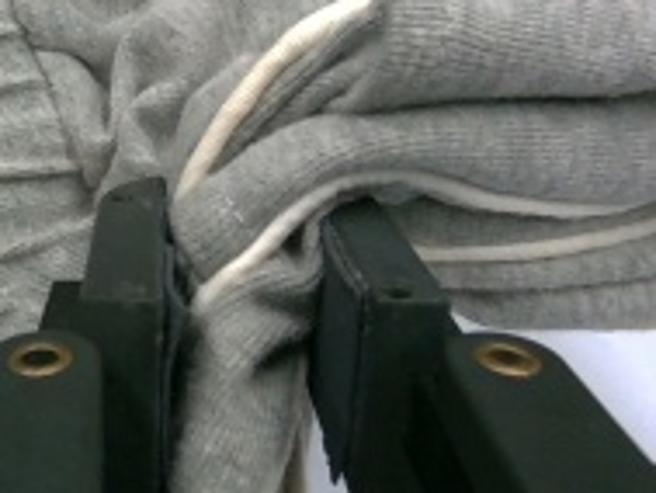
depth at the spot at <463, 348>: 0.073 metres.
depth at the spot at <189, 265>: 0.082 metres.
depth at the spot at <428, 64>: 0.072 metres.
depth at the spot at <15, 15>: 0.105 metres.
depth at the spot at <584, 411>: 0.068 metres.
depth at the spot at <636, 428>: 0.296 metres.
